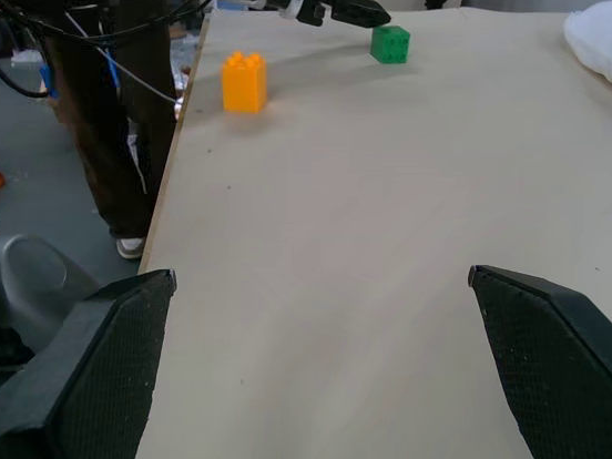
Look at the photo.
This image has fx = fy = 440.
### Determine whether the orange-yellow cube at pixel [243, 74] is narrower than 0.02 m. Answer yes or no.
no

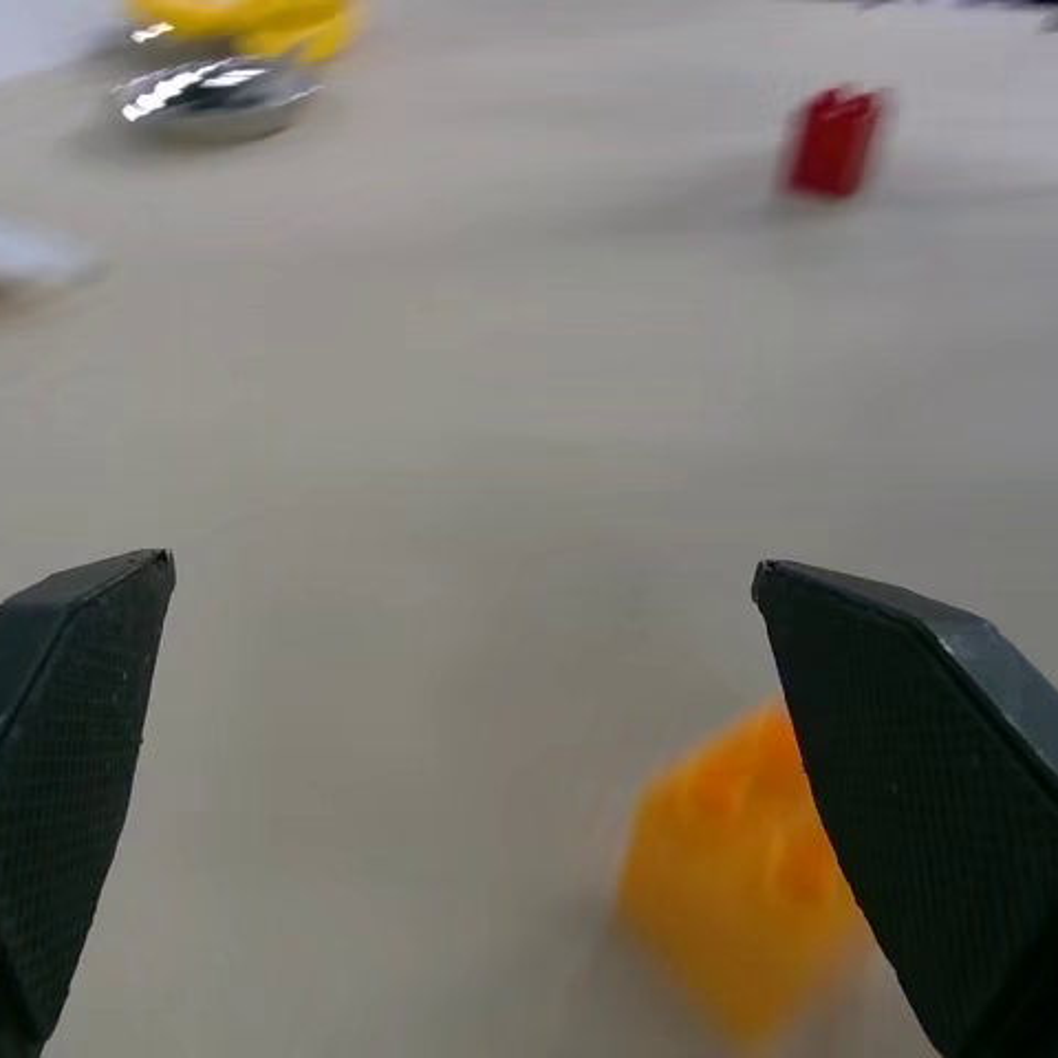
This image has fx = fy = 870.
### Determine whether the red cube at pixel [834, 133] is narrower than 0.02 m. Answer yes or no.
no

